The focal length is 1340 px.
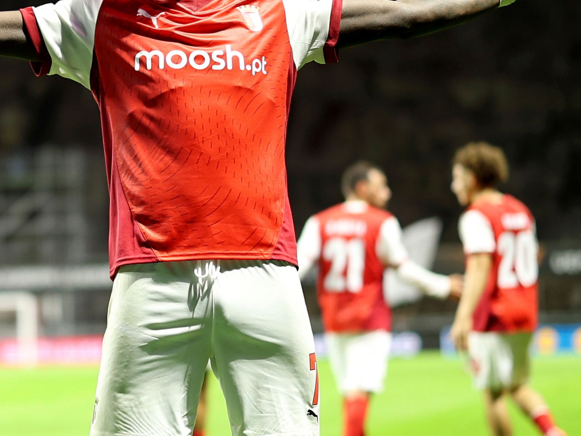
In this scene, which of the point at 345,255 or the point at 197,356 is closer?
the point at 197,356

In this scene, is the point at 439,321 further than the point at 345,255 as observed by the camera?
Yes

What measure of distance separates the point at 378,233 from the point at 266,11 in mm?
5758

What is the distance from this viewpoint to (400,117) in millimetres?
48599

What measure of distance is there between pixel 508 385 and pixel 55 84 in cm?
4223

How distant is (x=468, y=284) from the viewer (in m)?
8.42

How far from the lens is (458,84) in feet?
160

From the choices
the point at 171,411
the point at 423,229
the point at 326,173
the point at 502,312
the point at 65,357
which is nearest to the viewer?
the point at 171,411

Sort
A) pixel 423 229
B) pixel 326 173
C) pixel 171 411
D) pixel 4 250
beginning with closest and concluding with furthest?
pixel 171 411, pixel 423 229, pixel 4 250, pixel 326 173

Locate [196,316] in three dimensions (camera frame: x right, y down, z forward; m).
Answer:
(-0.24, 0.25, 3.45)

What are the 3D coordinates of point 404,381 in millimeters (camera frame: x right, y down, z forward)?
(1848, 2663, 22138)

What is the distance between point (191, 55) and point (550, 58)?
151ft

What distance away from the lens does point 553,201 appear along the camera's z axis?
45.7 m

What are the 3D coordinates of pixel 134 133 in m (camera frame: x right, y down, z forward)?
(-0.41, -0.22, 3.53)

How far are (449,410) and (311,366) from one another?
12.5 meters

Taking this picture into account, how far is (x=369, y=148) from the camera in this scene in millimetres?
48093

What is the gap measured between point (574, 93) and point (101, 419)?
4524 centimetres

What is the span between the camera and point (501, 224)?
8.56 metres

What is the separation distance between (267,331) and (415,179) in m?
43.6

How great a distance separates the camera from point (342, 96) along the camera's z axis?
49187mm

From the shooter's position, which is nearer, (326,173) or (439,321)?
(439,321)

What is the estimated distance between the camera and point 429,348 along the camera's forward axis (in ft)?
108

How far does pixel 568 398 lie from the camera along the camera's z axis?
1704 cm
